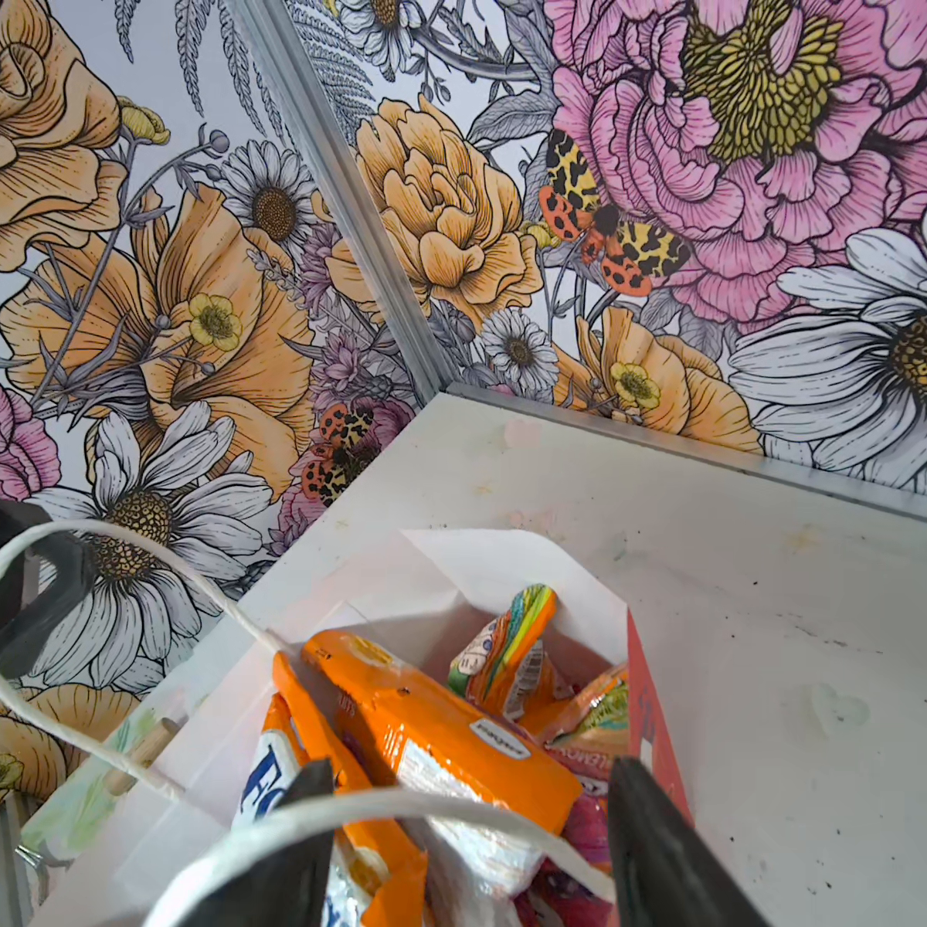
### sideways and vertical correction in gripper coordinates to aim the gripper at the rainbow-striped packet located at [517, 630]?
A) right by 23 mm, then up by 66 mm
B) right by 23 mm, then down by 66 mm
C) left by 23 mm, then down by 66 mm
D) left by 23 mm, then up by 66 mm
B) right by 23 mm, then down by 66 mm

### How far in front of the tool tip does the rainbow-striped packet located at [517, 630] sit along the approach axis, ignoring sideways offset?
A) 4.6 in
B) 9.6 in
A) 4.6 in

